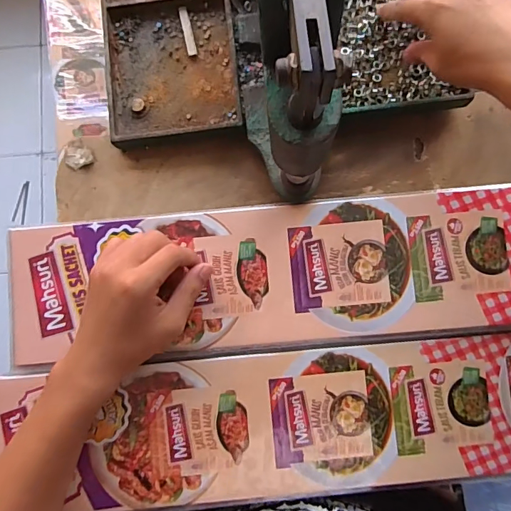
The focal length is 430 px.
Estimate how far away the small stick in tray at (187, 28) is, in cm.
43.5
